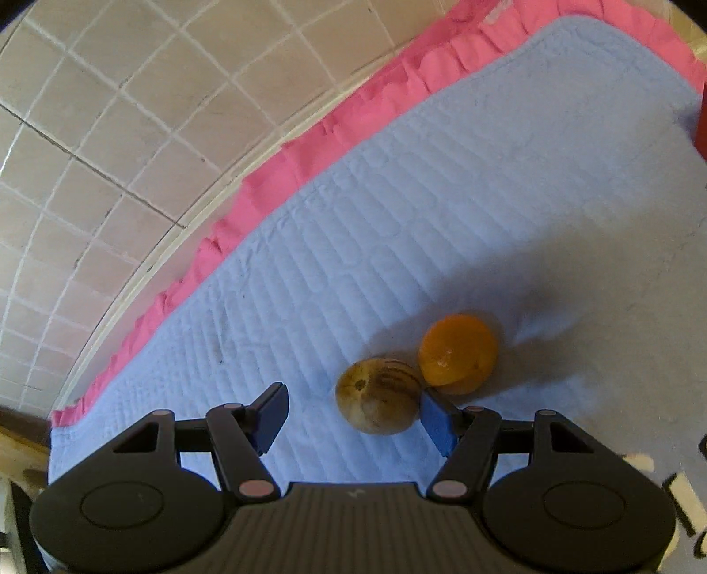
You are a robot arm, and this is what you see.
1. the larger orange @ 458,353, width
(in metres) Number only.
0.040
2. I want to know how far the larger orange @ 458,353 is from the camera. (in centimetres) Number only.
14.8
